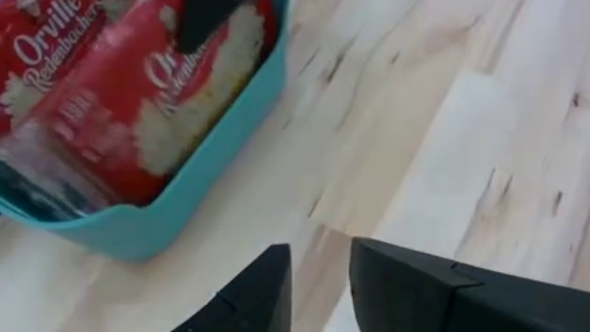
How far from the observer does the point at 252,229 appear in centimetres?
26.2

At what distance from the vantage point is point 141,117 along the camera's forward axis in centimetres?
21.6

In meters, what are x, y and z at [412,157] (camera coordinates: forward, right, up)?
(0.278, 0.072, 0.005)

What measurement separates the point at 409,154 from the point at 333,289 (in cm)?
9.9

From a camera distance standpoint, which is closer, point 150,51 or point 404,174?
point 150,51

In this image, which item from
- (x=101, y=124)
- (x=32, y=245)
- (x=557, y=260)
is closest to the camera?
(x=101, y=124)

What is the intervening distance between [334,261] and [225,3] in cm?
14.7

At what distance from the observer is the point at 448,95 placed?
30.1 cm

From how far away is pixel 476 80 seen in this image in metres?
0.306

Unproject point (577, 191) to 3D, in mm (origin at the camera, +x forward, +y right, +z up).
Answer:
(253, 159, -14)

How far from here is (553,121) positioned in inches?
11.05

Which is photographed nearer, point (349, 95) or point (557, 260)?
point (557, 260)

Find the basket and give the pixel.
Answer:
(130,227)

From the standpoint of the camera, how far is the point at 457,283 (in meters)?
0.066

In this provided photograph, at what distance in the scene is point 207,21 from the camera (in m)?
0.217

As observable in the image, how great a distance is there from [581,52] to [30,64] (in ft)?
1.167

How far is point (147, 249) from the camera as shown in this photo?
0.242 m
